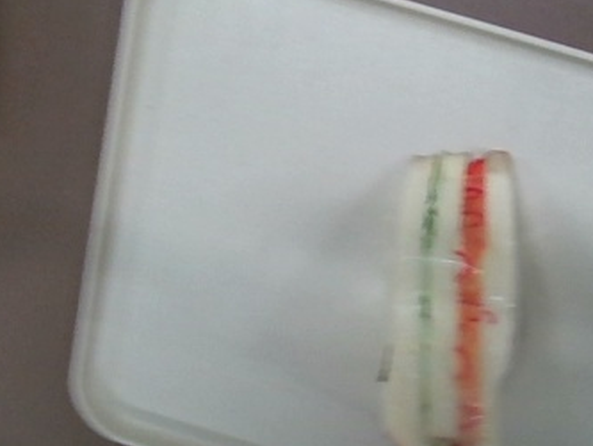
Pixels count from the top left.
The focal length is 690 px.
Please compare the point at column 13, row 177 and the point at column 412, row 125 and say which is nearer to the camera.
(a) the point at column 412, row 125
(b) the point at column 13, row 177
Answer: a
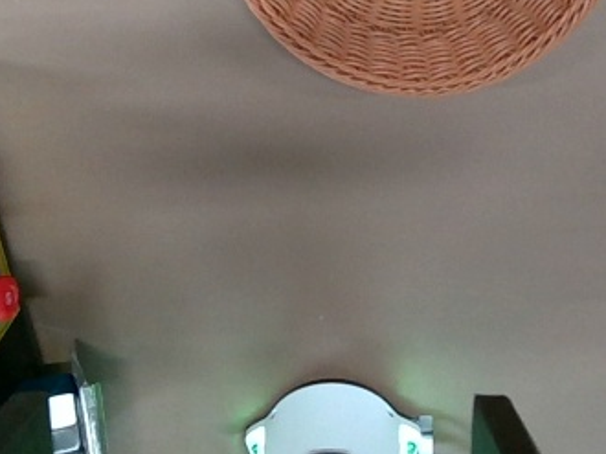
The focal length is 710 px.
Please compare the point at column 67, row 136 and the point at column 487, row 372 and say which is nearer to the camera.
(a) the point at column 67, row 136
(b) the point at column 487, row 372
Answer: a
